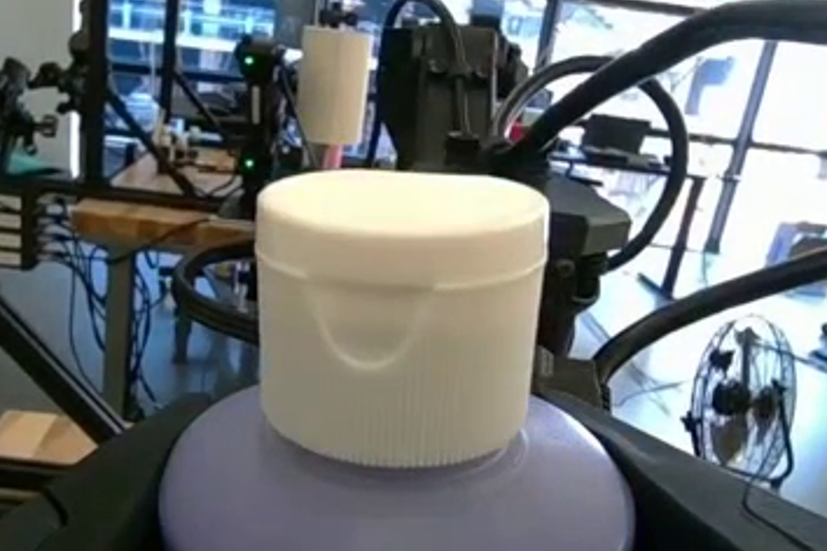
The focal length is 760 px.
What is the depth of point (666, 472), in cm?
7.9
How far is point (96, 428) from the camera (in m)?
0.58
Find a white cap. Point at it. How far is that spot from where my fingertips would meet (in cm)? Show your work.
Where the fingertips would meet: at (390, 430), depth ~ 10.9 cm
White cap: at (400, 253), depth ~ 6.1 cm
Ahead = object depth - fingertip depth = 6.1 - 10.9 = -4.8 cm
Right of the fingertips ~ -0.4 cm
Down from the fingertips ~ -2.2 cm
Distance = sqrt(ahead**2 + right**2 + down**2) = sqrt((-4.8)**2 + (-0.4)**2 + (-2.2)**2) = 5.3 cm
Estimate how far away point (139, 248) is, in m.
1.61
